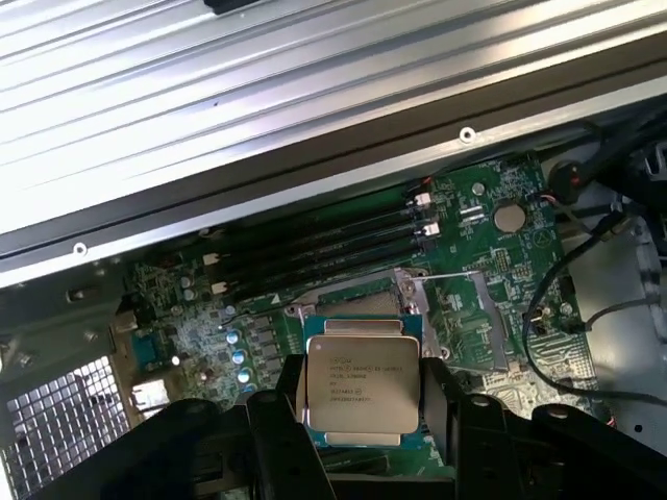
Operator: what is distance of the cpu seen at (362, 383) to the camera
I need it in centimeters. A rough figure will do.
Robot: 14
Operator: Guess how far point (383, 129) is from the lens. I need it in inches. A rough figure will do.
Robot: 5
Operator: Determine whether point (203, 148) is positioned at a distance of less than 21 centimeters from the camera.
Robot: no
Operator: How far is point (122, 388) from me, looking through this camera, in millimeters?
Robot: 268
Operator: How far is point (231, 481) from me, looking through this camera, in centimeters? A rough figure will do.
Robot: 10
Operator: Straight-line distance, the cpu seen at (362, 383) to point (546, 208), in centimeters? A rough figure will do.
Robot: 21
